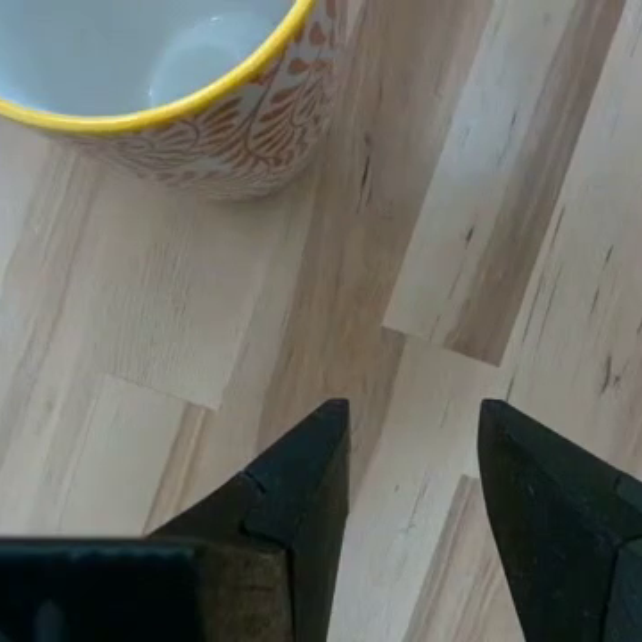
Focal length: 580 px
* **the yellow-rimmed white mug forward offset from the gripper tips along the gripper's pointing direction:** 0.093 metres.
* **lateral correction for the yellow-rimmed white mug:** Left.
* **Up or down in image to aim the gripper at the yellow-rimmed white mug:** Up.
